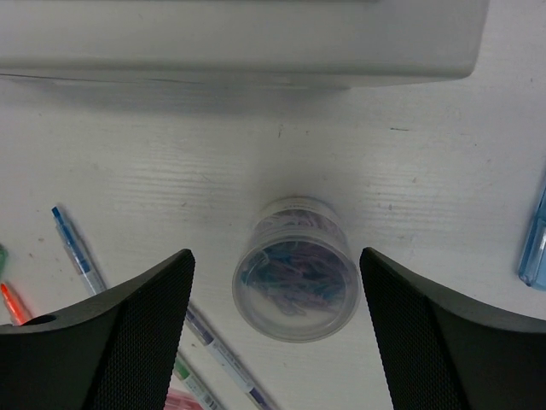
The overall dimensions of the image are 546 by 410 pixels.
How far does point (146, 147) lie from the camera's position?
0.189 meters

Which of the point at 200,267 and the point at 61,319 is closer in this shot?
the point at 61,319

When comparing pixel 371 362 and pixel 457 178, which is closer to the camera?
pixel 457 178

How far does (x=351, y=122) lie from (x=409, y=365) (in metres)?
0.121

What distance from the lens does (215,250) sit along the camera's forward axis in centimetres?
20.8

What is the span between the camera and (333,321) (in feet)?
0.530

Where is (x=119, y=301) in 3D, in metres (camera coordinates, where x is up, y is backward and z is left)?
(-0.024, -0.088, 0.043)

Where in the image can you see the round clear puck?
(296, 268)

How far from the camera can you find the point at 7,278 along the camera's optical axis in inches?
8.90

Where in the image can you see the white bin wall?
(240,43)

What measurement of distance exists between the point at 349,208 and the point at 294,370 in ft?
0.410

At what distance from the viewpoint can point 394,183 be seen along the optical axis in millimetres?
187

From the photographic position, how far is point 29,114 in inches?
7.37

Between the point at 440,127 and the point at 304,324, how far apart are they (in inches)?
4.83

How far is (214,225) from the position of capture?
0.664 feet

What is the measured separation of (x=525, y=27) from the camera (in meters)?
0.157

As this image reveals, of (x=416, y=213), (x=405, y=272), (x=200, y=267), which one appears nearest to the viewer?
(x=405, y=272)

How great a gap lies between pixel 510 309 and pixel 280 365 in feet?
0.507

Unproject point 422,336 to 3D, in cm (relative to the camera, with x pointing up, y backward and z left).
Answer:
(-3.3, -8.8, -3.8)
